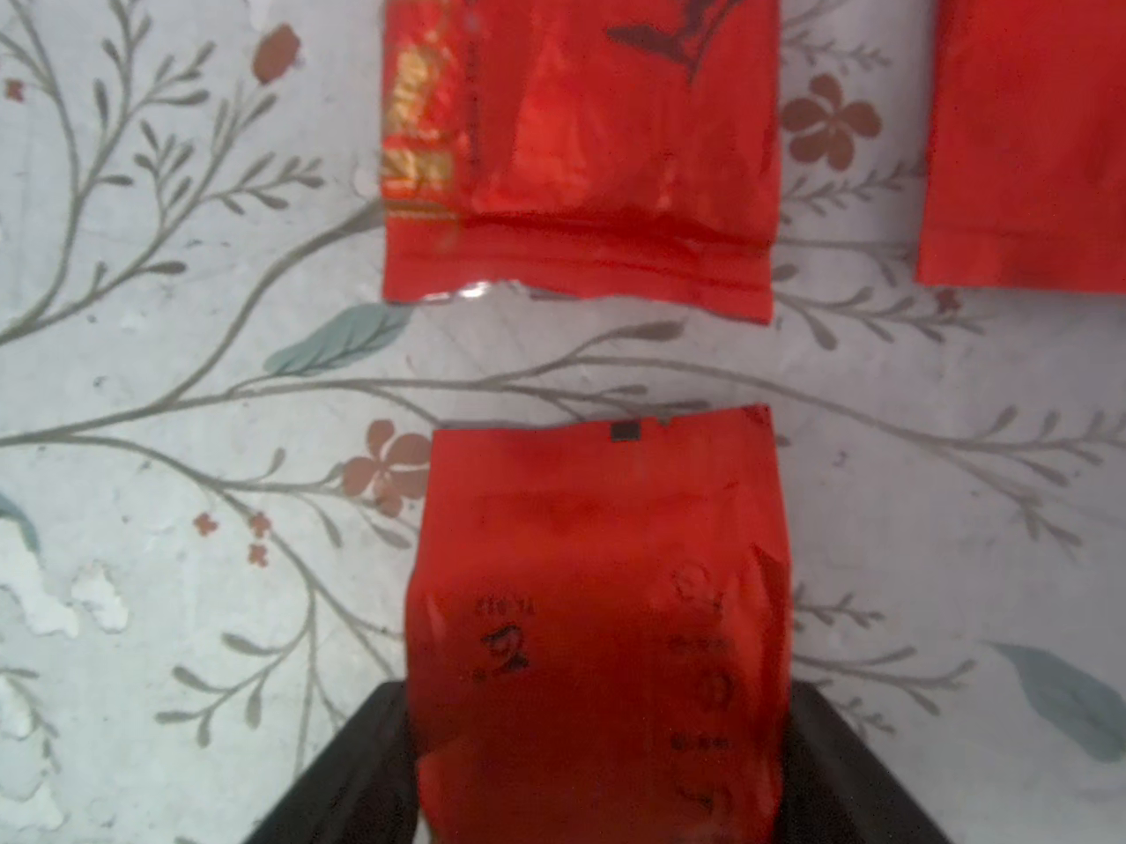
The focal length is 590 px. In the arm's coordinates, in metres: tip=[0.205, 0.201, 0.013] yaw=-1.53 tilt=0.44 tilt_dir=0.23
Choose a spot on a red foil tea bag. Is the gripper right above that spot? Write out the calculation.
Red foil tea bag: at (596, 597)
Where the gripper would land: (597, 721)
Gap right in the image ≈ 0.001 m
Gap up in the image ≈ 0.025 m
Image right, in the arm's axes = (cos(yaw), sin(yaw)) = (cos(-1.53), sin(-1.53)) = (0.041, -0.999)
Image up, in the arm's axes = (-sin(yaw), cos(yaw)) = (0.999, 0.041)
Move = gap right × image right + gap up × image up = 0.001 × (0.041, -0.999) + 0.025 × (0.999, 0.041) = (0.025, 0.000) m
New position = tip + move = (0.205, 0.201) + (0.025, 0.000) = (0.230, 0.201) m
Distance to move = √(0.025² + 0.000²) = 0.025 m
Lined up (within 0.02 m)? 0.025 ≥ 0.02, so no
